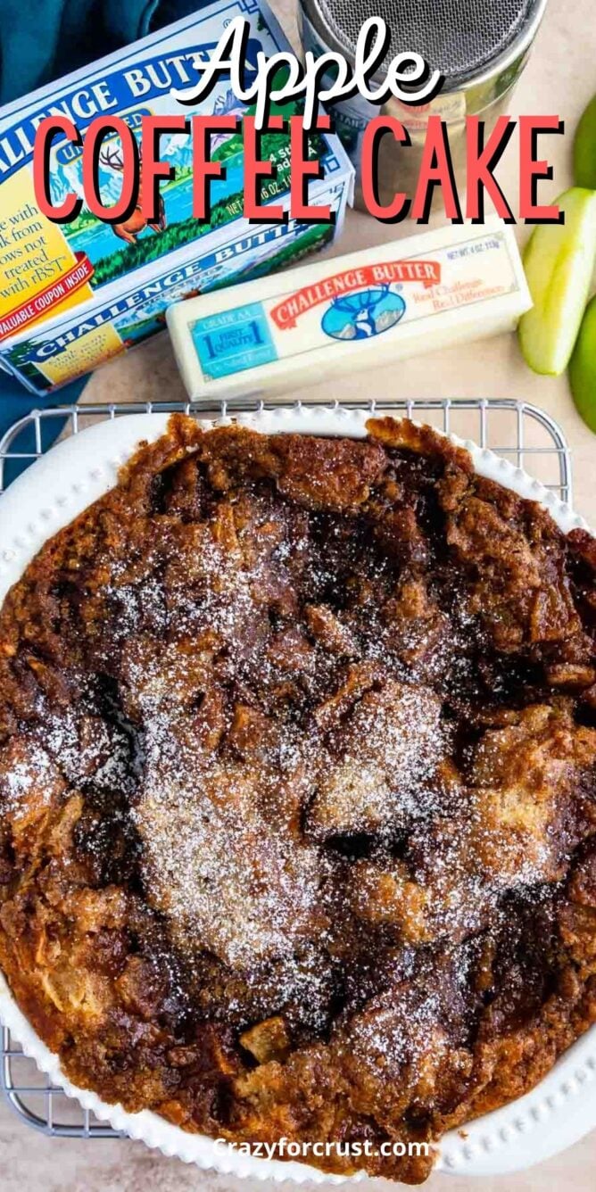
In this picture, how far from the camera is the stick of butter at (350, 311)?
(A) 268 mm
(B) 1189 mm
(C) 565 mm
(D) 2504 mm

(C) 565 mm

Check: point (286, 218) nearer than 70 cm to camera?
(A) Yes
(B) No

(A) Yes

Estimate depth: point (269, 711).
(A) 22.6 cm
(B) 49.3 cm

(B) 49.3 cm

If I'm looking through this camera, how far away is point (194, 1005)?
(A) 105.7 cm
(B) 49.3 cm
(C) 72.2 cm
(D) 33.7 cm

(B) 49.3 cm

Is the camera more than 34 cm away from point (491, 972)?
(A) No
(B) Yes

(B) Yes

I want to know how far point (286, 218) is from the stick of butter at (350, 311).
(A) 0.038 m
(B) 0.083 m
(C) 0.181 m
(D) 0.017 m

(A) 0.038 m

